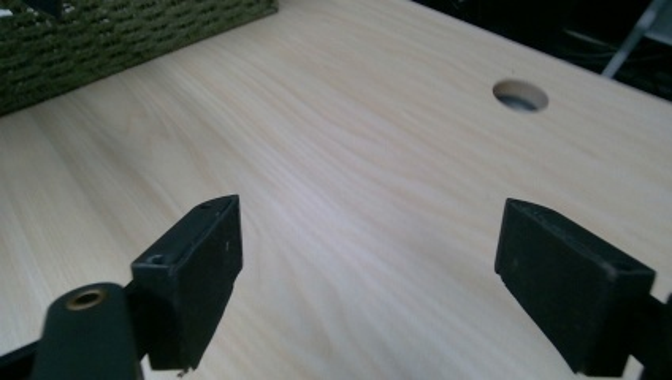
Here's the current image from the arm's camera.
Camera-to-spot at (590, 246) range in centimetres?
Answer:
Roughly 7.0 centimeters
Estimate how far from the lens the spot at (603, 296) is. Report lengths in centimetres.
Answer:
Roughly 6.4 centimeters
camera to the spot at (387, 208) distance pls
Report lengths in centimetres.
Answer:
Roughly 23.7 centimeters
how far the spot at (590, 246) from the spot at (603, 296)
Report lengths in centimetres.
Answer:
Roughly 1.1 centimeters
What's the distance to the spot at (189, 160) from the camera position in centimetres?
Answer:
Roughly 26.4 centimeters
